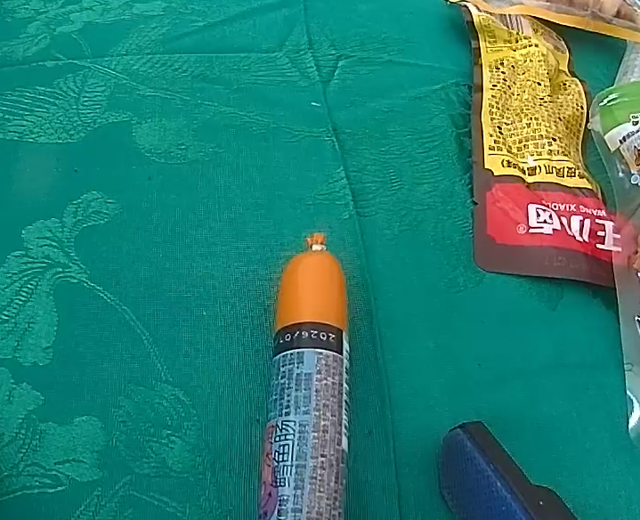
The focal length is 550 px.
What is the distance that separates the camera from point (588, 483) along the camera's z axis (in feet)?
0.385

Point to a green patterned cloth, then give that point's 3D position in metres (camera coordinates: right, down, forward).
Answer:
(161, 85), at (-0.054, -0.062, 0.180)

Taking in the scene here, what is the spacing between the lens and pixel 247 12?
22.1 cm

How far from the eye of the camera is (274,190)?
15.7 centimetres

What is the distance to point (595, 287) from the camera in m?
0.157

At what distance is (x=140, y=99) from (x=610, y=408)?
0.572 ft

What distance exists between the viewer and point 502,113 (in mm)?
186

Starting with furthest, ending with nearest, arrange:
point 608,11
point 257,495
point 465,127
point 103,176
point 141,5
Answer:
1. point 608,11
2. point 141,5
3. point 465,127
4. point 103,176
5. point 257,495

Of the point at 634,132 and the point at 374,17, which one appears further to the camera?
the point at 374,17

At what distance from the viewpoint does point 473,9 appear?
0.227 meters

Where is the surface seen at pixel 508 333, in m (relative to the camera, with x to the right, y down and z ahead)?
(0.051, 0.019, 0.140)

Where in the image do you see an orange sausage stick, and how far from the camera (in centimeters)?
(299,459), 9.6 centimeters

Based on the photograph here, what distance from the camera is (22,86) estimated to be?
0.172 m

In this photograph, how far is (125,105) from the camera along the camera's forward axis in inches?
6.74

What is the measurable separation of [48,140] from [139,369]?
0.087 m

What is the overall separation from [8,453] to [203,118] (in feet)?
0.387

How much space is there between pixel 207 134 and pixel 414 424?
0.106 meters

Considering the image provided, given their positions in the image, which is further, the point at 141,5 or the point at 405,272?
the point at 141,5

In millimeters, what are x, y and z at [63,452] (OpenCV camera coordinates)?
(-53, 41, 102)
